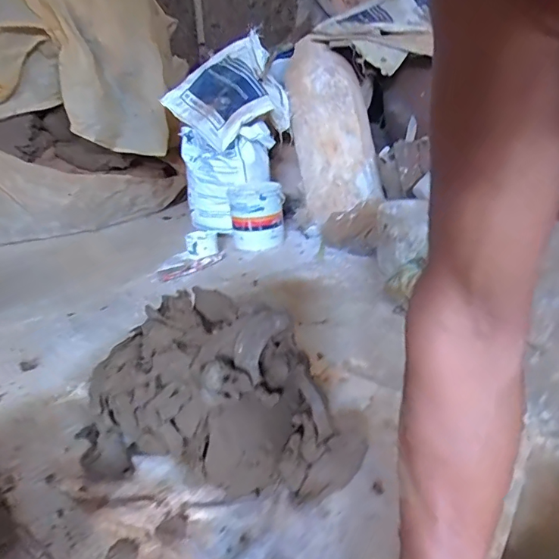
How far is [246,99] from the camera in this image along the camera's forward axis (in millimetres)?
1483

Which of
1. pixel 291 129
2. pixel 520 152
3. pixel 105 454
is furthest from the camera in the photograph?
pixel 291 129

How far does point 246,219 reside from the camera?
4.806 feet

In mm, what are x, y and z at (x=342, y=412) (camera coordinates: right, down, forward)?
(103, 215, 791)

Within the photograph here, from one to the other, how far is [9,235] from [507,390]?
1.81 m

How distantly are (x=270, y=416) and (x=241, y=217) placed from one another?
0.90 m

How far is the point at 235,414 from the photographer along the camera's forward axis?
0.63 m

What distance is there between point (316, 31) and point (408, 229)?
40.71 inches

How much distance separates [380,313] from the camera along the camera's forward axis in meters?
1.07

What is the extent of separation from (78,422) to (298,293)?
1.882ft

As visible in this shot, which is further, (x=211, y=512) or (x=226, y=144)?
(x=226, y=144)

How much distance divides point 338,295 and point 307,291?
8.4cm

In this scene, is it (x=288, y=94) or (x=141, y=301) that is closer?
(x=141, y=301)

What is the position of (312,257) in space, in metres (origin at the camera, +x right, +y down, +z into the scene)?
(0.099, -0.066, 1.436)

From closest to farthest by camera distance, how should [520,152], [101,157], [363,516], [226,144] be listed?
[520,152], [363,516], [226,144], [101,157]

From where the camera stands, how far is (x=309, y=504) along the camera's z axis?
24.58 inches

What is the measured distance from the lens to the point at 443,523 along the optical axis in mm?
333

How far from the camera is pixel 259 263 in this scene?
1.44m

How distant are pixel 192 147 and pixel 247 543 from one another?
128.9 centimetres

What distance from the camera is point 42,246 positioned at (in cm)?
178.2

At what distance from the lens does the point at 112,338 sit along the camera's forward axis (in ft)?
3.67

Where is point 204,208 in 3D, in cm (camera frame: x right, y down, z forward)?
(-25.8, -24.4, 164.1)

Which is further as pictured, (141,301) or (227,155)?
(227,155)
